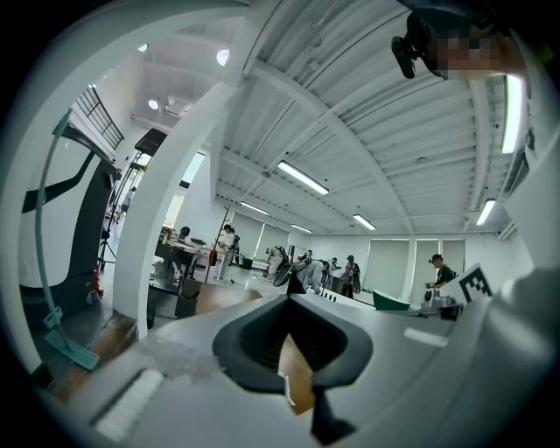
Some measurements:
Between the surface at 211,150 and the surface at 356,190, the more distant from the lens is the surface at 356,190.
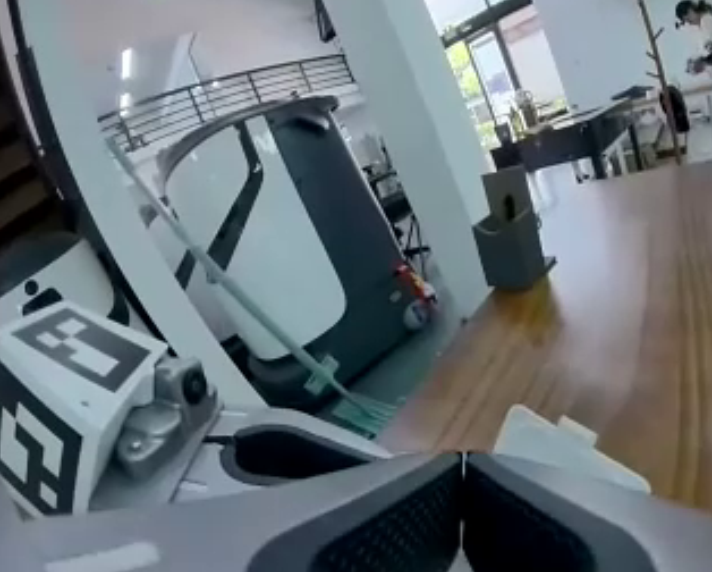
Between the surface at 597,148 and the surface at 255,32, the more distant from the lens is the surface at 255,32.
